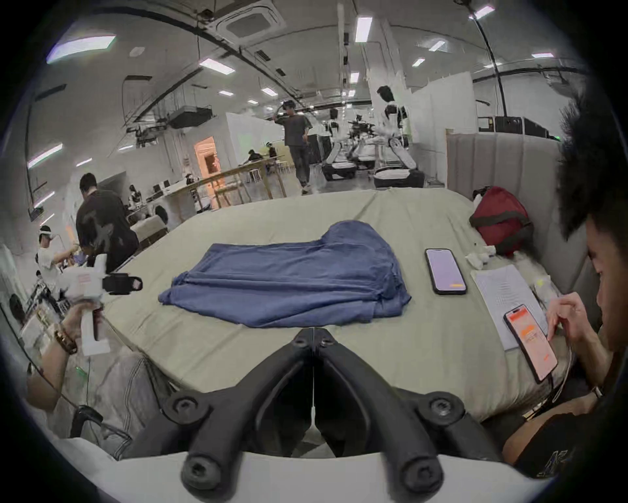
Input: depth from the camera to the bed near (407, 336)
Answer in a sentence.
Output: The camera is 11 inches from the bed near (407, 336).
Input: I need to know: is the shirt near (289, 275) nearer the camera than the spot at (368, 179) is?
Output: Yes
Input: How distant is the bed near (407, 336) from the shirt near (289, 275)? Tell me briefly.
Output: Best guess: 12 inches.
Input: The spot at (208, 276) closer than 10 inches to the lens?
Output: No
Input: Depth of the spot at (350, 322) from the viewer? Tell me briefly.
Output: 13 inches.
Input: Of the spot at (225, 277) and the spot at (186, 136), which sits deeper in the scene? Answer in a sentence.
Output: The spot at (186, 136) lies farther out.
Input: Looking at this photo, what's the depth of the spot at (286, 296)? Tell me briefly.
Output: About 15 inches from the camera.
